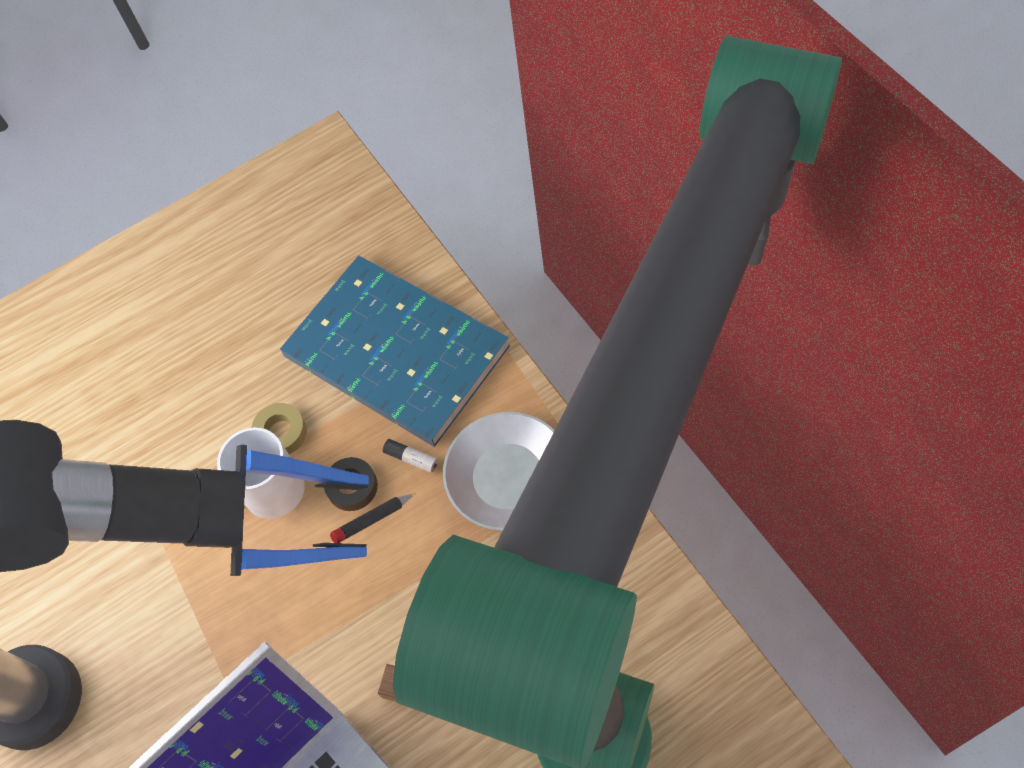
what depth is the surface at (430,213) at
Approximately 2.35 meters.
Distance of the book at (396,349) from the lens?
1.35 meters, roughly.
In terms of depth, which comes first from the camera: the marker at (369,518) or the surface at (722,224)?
The surface at (722,224) is closer to the camera.
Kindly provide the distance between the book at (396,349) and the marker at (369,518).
Looks like 0.38 meters.
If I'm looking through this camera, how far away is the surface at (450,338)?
Close to 1.35 meters.
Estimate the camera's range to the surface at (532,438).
Depth: 1.29 meters.
